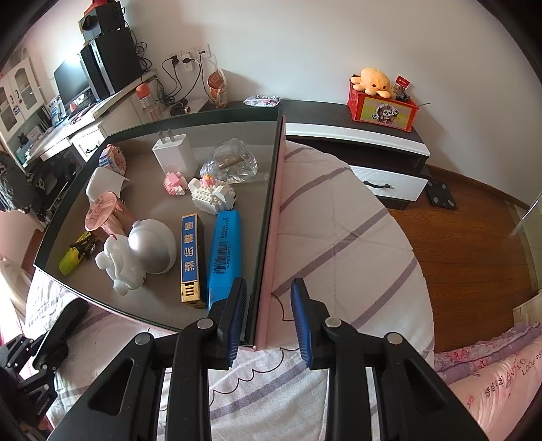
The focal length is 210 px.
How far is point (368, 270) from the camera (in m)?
0.159
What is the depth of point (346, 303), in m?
0.148
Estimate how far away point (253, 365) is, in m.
0.131
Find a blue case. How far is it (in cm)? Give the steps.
Pixel: (224, 262)
Endpoints: (209, 259), (241, 260)
Apparent span = sqrt((241 - 209)^2 + (260 - 259)^2) = 32 px
Physical span ≈ 2.5 cm
Depth = focal length * physical span / apparent span = 210 * 2.5 / 32 = 16.4 cm
